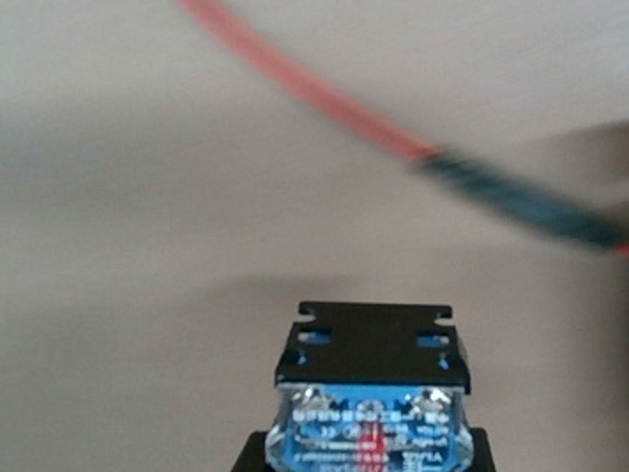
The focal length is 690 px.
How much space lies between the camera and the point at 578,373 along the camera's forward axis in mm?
200

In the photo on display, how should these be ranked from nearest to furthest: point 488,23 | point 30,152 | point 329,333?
point 329,333, point 488,23, point 30,152

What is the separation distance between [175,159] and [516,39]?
0.096 meters

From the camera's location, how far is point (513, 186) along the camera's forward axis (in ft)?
0.595

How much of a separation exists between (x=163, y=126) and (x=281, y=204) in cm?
3.7

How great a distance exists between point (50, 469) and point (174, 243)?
8.4 centimetres

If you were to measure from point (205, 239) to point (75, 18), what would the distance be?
6.5 centimetres

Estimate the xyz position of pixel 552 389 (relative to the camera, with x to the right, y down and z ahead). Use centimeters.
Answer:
(7.2, 4.7, 20.2)

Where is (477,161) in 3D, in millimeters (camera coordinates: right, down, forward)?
(44, -20, 182)

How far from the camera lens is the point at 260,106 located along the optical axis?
183mm

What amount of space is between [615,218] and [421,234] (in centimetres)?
5.5

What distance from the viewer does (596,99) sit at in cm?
17.5

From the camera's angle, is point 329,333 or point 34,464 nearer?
point 329,333

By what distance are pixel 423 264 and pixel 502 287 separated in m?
0.024

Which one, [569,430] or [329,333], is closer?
[329,333]

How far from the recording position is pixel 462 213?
0.614 ft

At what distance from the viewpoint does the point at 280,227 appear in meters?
0.192

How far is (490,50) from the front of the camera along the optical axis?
0.173 m

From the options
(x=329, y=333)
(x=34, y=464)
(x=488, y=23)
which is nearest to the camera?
(x=329, y=333)

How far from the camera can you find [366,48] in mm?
176

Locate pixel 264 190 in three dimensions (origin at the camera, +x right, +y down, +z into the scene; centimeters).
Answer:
(-1.3, -1.3, 19.0)

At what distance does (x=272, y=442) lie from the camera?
0.124 m
